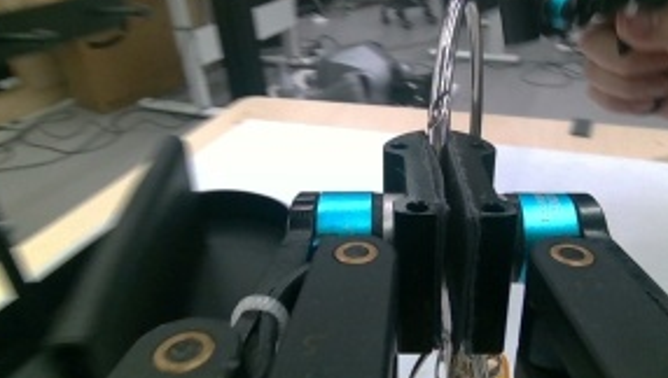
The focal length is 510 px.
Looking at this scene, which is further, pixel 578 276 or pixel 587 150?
pixel 587 150

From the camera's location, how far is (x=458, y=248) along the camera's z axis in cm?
8.7

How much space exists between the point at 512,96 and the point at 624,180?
1893 mm

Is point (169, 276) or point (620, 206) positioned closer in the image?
point (169, 276)

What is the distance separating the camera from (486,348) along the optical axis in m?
0.090

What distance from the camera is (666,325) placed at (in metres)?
0.055

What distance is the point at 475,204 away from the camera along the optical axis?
83 mm

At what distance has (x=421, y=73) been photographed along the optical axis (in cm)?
205.1

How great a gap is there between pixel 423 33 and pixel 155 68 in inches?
62.71

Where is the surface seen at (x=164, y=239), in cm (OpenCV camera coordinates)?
(-9.8, 2.9, 31.0)

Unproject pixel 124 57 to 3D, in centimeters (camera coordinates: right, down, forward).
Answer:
(-97.0, -62.2, 247.2)

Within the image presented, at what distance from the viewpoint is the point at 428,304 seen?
0.086 meters

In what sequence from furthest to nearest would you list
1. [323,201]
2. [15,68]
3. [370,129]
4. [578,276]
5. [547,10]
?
[15,68]
[370,129]
[547,10]
[323,201]
[578,276]

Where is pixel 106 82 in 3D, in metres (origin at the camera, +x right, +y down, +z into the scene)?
(-1.041, -0.494, 2.447)

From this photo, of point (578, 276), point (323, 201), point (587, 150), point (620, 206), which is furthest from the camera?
point (587, 150)

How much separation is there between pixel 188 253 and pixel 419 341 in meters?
0.293

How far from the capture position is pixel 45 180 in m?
1.978

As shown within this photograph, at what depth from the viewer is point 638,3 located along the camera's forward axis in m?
0.213

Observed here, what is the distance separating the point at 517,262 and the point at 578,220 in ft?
0.040

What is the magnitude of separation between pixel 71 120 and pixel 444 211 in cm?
272.2

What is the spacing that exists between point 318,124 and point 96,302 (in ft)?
1.357

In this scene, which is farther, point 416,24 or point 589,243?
point 416,24

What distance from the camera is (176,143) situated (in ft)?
1.170
